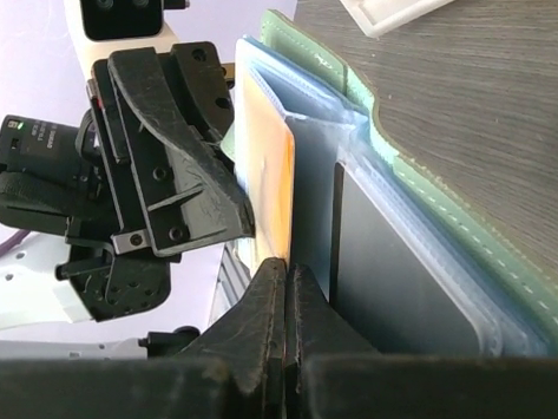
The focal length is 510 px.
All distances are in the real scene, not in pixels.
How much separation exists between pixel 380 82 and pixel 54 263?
0.290 m

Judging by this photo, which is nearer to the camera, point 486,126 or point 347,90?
point 347,90

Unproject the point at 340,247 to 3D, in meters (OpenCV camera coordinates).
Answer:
(0.015, 0.009, 0.127)

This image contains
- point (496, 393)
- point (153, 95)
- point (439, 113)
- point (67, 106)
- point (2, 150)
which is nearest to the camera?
point (496, 393)

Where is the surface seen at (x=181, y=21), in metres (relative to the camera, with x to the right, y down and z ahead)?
(-0.131, -0.251, 0.688)

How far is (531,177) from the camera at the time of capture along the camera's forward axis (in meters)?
0.267

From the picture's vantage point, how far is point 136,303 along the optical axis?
0.370 metres

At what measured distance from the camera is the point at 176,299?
2.779ft

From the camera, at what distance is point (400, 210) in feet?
0.333

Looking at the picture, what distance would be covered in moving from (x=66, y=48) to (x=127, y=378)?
2.352ft

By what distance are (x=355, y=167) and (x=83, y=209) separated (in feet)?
0.818

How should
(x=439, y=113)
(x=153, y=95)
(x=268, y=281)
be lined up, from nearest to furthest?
(x=268, y=281), (x=153, y=95), (x=439, y=113)

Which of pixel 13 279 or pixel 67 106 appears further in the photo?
pixel 67 106

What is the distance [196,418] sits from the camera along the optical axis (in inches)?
1.28

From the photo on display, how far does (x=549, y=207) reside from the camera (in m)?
0.254

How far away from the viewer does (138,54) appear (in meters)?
0.245

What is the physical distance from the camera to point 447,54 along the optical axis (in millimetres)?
347

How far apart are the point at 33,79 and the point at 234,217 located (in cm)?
59.0

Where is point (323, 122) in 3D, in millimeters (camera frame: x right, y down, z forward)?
(11, -22, 129)

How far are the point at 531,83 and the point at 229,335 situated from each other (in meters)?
0.254

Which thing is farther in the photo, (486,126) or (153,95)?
(486,126)

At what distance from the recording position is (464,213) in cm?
9.4

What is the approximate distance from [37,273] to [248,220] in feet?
0.767
